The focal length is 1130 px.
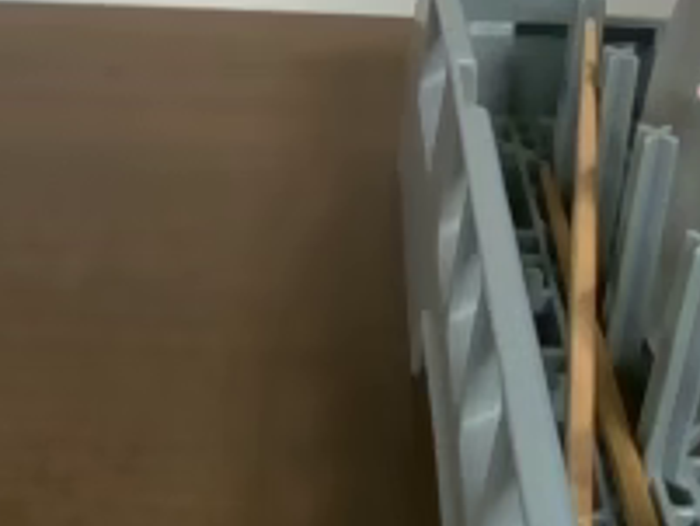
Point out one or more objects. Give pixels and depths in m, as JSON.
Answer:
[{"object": "rack wall", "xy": [492, 228], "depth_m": 0.262}]

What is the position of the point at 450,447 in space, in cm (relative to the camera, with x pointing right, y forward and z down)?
(2.5, 28.3, 4.5)

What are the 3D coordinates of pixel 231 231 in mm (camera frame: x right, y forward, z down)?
(-45, 442, -13)

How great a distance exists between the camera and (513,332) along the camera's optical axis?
0.760 ft

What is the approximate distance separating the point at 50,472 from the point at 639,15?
0.29 metres

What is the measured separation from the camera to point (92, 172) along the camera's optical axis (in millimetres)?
477

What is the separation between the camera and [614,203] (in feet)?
1.27

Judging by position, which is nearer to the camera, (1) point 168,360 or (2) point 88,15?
(1) point 168,360

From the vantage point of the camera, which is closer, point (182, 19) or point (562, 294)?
point (562, 294)

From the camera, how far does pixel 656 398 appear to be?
0.996 ft

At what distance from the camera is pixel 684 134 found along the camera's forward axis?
373mm

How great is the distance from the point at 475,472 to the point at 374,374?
121 mm

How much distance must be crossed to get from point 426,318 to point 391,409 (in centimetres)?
4.2

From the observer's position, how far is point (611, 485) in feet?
1.03

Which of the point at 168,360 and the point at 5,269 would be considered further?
the point at 5,269

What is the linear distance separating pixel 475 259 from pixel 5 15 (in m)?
0.42

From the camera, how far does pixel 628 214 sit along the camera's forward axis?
33.0 cm

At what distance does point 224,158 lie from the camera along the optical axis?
487mm
